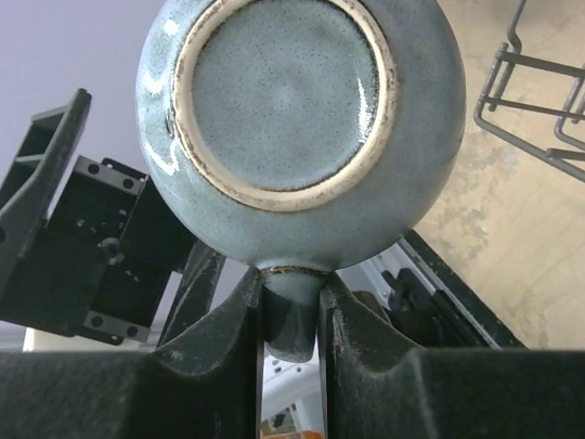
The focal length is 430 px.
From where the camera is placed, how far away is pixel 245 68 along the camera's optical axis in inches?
4.16

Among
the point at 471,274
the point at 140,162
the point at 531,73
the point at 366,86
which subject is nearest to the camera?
the point at 366,86

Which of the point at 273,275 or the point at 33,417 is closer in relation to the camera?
the point at 33,417

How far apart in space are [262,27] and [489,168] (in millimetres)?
422

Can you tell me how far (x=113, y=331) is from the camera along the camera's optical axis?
244mm

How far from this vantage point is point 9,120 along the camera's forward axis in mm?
537

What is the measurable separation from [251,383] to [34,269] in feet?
0.555

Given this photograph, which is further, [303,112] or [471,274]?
[471,274]

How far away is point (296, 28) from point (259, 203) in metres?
0.043

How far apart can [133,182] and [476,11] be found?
1.449 ft

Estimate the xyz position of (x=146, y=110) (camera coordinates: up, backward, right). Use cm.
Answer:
(2.9, -11.4, -3.9)

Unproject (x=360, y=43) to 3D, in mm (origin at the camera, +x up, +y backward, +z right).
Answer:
(42, -102, 16)

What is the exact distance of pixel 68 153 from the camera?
0.178 m

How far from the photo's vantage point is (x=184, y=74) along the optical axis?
0.348ft

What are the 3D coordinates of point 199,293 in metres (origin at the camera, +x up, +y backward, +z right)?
(-0.038, -0.219, -0.048)

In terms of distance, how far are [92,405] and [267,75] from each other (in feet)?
0.291

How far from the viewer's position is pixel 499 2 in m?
0.454

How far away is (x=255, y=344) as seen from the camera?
0.112m

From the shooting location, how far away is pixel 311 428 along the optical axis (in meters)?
0.867

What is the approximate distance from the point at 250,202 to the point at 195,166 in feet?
0.055

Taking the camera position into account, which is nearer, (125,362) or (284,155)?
(125,362)

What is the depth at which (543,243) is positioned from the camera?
0.396 meters

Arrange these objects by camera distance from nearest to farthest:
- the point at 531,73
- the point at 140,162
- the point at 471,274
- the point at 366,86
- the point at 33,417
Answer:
the point at 33,417 < the point at 366,86 < the point at 531,73 < the point at 471,274 < the point at 140,162
